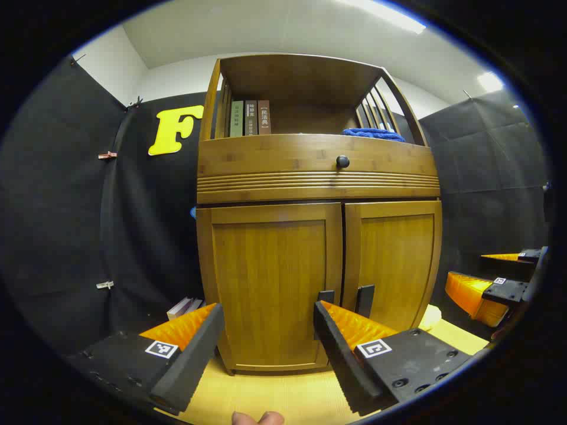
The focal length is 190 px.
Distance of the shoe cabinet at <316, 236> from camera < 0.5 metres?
yes

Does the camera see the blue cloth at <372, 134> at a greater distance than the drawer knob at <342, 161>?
yes

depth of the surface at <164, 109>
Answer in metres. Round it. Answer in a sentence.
The camera sees the surface at <164, 109> at a depth of 0.76 metres.

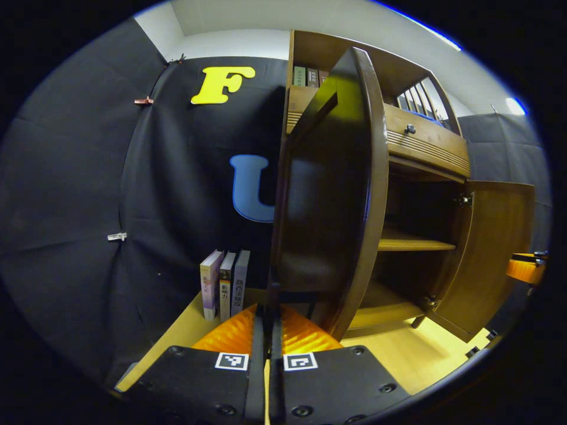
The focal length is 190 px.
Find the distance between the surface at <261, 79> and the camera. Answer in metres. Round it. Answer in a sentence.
The surface at <261, 79> appears at a camera distance of 0.74 metres.

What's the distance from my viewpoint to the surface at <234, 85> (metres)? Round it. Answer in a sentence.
The surface at <234, 85> has a depth from the camera of 0.72 metres.

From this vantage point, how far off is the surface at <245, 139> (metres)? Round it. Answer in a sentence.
The range from the camera to the surface at <245, 139> is 0.76 metres.

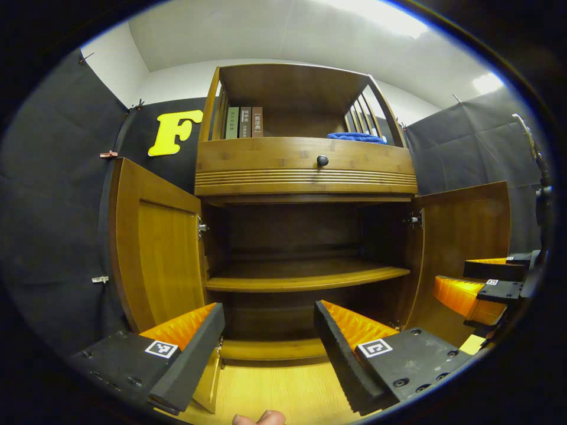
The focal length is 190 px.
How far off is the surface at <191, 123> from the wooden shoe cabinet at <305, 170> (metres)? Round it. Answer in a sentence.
The Euclidean distance from the wooden shoe cabinet at <305, 170> to the surface at <191, 123> measures 0.84 metres.

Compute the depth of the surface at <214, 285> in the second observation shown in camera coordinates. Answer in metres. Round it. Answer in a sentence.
Relative to the camera, the surface at <214, 285> in the second observation shown sits at a depth of 0.52 metres.

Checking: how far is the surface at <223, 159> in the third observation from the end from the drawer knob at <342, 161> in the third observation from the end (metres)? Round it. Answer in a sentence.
Going straight from the surface at <223, 159> in the third observation from the end to the drawer knob at <342, 161> in the third observation from the end covers 0.23 metres.

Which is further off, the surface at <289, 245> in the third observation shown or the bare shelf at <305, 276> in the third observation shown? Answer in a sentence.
When the surface at <289, 245> in the third observation shown and the bare shelf at <305, 276> in the third observation shown are compared by camera distance, the farther is the surface at <289, 245> in the third observation shown.

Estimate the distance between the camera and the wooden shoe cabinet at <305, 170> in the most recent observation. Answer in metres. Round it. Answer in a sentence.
The scene depth at the wooden shoe cabinet at <305, 170> in the most recent observation is 0.41 metres.

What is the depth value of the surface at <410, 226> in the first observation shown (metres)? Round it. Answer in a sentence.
Judging by eye, the surface at <410, 226> in the first observation shown is 0.36 metres from the camera.

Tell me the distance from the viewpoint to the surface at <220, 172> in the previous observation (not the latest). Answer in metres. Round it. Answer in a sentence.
The camera is separated from the surface at <220, 172> in the previous observation (not the latest) by 0.76 metres.

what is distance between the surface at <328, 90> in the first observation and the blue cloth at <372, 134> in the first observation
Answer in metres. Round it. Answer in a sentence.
In the real scene, the surface at <328, 90> in the first observation and the blue cloth at <372, 134> in the first observation are separated by 0.40 metres, point to point.

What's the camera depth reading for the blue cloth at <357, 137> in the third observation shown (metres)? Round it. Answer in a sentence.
From the lens, the blue cloth at <357, 137> in the third observation shown is about 0.52 metres away.

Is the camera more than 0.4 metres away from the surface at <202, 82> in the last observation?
yes

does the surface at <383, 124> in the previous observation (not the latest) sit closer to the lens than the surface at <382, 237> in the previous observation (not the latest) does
yes

